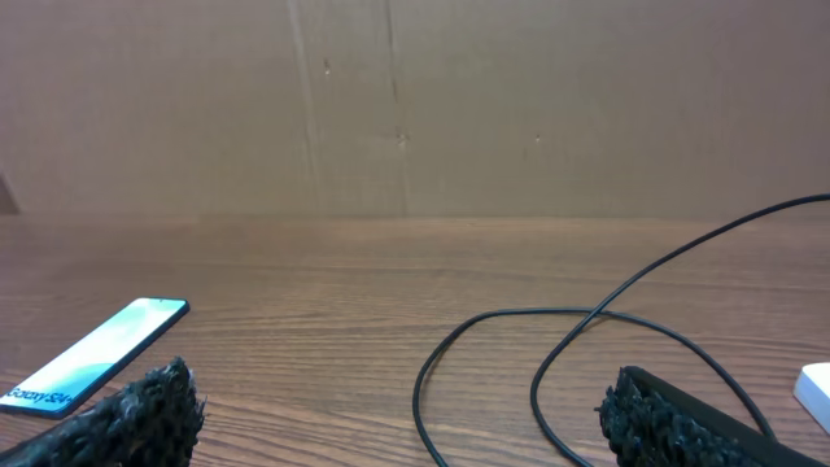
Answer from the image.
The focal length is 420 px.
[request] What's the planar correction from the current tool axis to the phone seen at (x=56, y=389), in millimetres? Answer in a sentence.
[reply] It's 309 mm to the left and 203 mm down in the gripper's frame.
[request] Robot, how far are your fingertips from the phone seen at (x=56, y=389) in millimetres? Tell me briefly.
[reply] 419 mm, roughly.
